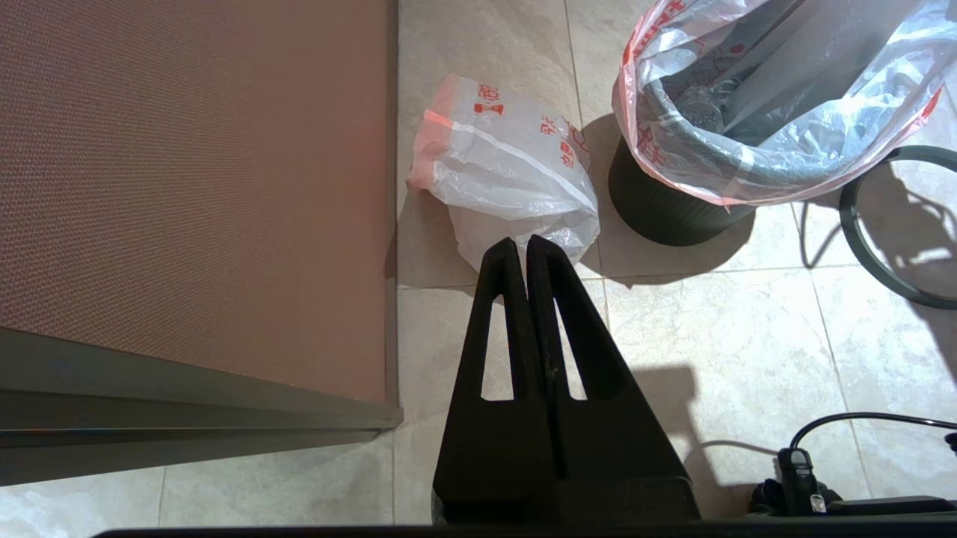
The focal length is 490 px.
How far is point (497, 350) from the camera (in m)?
0.690
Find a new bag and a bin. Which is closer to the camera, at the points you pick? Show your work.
New bag: pixel (509, 164), depth ≈ 48.7 cm
Bin: pixel (665, 208), depth ≈ 62.9 cm
Depths: 48.7 < 62.9
Closer to the camera: new bag
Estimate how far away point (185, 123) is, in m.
0.246
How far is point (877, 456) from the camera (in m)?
0.632
